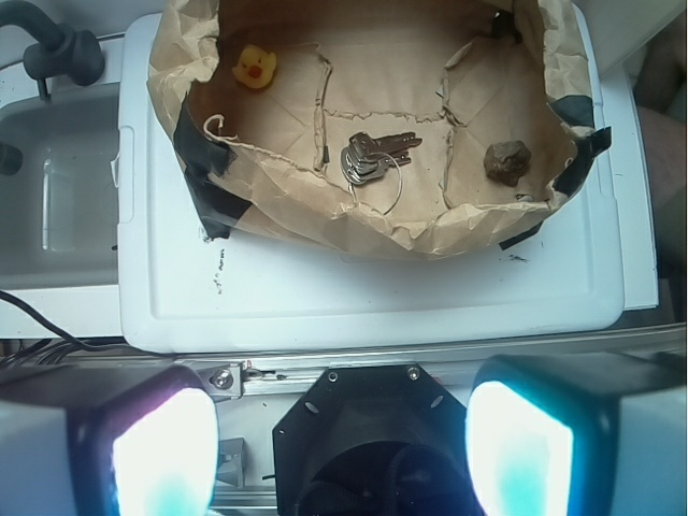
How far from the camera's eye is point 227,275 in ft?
0.931

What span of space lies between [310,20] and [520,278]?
27.3 cm

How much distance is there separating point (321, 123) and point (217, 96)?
91mm

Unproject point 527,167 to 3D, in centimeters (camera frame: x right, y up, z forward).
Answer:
(15.8, 7.6, 27.3)

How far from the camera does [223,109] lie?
0.948 ft

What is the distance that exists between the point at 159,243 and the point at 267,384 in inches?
5.65

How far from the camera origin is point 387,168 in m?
0.286

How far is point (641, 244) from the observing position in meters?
0.279

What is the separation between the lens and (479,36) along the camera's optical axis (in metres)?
0.288

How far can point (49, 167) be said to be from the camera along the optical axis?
0.999 ft

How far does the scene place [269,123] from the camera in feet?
0.945

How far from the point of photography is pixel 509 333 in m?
0.277

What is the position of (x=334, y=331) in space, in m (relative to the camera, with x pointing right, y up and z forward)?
(0.006, -0.054, 0.279)

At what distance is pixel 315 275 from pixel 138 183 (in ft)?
0.551

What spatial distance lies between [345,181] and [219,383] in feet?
0.621

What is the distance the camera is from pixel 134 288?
0.934 feet

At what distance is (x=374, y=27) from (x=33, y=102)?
322mm

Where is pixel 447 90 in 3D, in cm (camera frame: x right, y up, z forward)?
(9.9, 14.2, 28.5)
